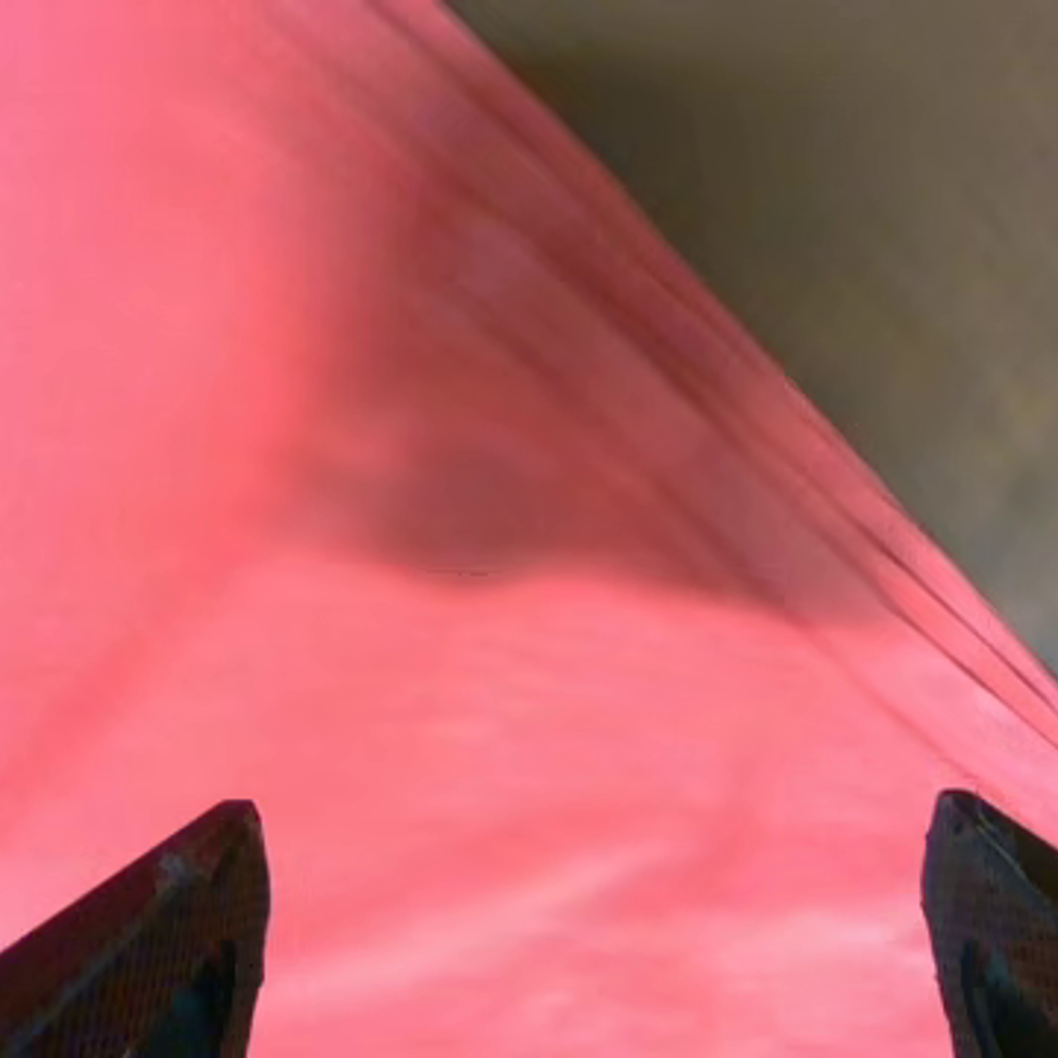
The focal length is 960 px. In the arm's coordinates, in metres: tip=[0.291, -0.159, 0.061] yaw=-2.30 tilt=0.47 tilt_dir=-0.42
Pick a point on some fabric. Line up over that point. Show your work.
Fabric: at (248, 468)
Where the gripper would land: (650, 734)
Gap right in the image: about -0.075 m
Gap up in the image: about 0.046 m
Image right, in the arm's axes = (cos(yaw), sin(yaw)) = (cos(-2.30), sin(-2.30)) = (-0.666, -0.746)
Image up, in the arm's axes = (-sin(yaw), cos(yaw)) = (0.746, -0.666)
Move = gap right * image right + gap up * image up = -0.075 * (-0.666, -0.746) + 0.046 * (0.746, -0.666) = (0.084, 0.025) m
Target = tip + move = (0.291, -0.159) + (0.084, 0.025) = (0.375, -0.134) m
Distance to move = sqrt(0.084^2 + 0.025^2) = 0.088 m
Lined up before moving (within 0.02 m)? 0.088 >= 0.02, so no
